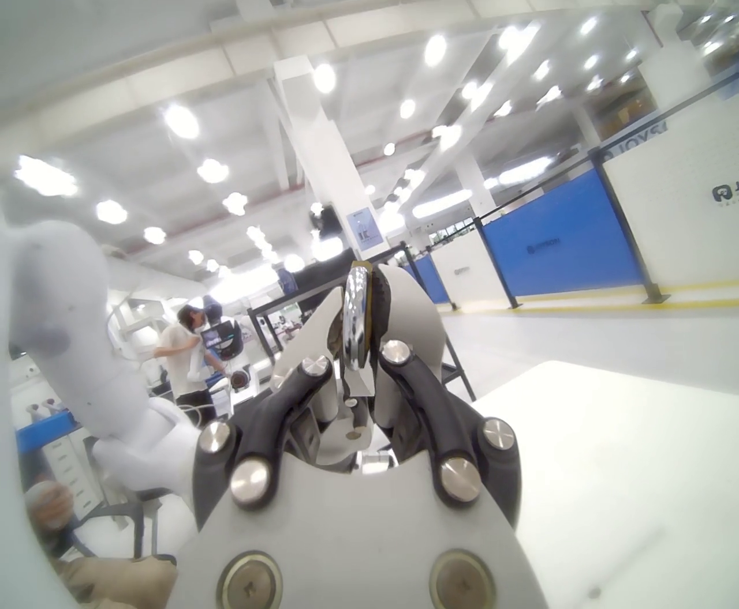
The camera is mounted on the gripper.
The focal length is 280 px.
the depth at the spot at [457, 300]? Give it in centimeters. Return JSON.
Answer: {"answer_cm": 441.6}
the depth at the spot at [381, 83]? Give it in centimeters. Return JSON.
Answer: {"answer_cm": 391.9}
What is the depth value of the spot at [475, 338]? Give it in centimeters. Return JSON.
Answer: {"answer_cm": 302.8}
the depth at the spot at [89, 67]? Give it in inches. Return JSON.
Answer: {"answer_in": 94.2}
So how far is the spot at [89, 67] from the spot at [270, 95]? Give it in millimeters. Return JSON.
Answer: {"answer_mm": 1815}
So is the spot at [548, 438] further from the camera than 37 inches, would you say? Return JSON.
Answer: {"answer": false}
